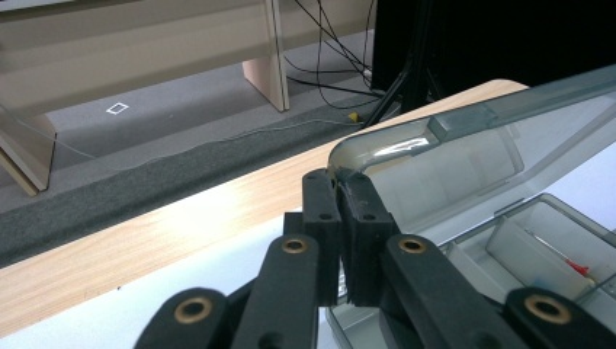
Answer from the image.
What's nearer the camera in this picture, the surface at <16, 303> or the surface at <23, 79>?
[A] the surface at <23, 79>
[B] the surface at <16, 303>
[B]
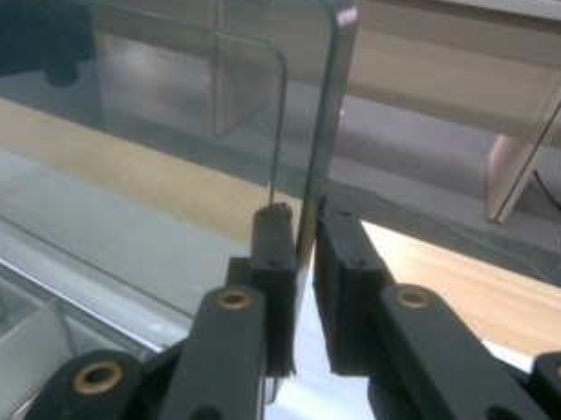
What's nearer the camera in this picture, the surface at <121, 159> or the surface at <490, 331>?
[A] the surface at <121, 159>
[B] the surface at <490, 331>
[A]
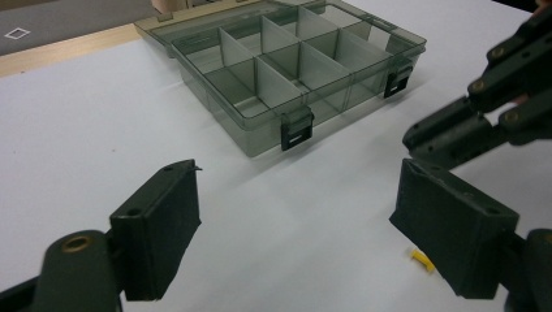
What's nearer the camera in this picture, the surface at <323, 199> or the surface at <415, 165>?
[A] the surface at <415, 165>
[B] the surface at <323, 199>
[A]
